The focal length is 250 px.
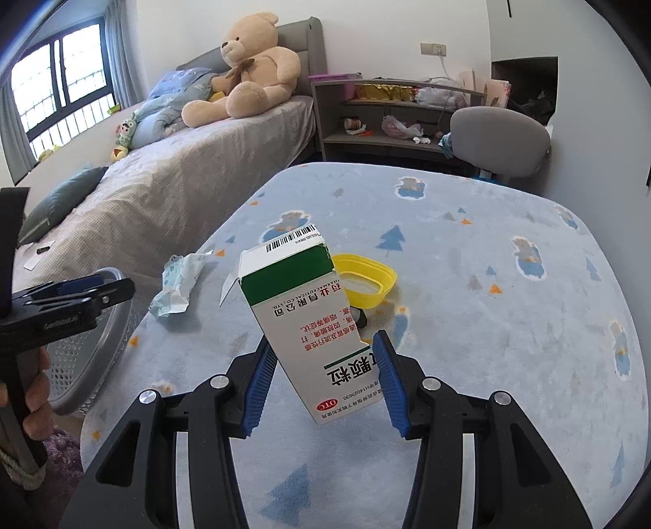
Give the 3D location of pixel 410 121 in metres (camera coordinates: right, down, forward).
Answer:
(0.477, -0.854, 1.173)

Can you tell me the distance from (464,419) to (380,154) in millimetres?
1549

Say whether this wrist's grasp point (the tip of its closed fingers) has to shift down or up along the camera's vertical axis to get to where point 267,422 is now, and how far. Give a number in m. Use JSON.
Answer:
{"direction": "down", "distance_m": 0.081}

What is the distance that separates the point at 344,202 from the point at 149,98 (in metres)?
2.03

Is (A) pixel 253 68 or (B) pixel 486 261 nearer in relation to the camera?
(B) pixel 486 261

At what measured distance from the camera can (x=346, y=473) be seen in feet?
0.44

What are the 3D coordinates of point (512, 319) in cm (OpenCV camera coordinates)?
(19.1, 4.8, 20.2)

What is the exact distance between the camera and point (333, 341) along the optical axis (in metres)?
0.10

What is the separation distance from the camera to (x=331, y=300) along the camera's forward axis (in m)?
0.10

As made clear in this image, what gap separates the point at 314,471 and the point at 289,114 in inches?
54.41

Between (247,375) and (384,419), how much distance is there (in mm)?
132

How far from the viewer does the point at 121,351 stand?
213 millimetres

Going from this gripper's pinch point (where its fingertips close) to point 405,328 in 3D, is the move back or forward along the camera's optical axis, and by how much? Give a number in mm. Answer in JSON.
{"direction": "forward", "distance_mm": 87}

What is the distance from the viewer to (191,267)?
266mm

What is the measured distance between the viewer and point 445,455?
4.4 centimetres

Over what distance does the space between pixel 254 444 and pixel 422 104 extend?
5.268 feet

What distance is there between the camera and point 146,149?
1.02m

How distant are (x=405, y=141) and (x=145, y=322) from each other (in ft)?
3.94

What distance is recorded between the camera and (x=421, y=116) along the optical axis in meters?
1.13

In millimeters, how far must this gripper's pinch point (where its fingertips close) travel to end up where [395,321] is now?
114

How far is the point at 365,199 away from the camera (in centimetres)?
38.2

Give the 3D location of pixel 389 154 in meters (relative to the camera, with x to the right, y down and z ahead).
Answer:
(0.382, -0.711, 1.353)

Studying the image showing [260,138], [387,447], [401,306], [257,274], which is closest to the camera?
[257,274]

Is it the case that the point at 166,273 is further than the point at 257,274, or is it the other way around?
the point at 166,273

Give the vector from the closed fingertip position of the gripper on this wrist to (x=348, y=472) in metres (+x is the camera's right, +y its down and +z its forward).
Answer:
(0.014, 0.105, 0.006)

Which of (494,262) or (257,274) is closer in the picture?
(257,274)

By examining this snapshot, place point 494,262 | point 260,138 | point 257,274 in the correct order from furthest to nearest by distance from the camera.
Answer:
1. point 260,138
2. point 494,262
3. point 257,274
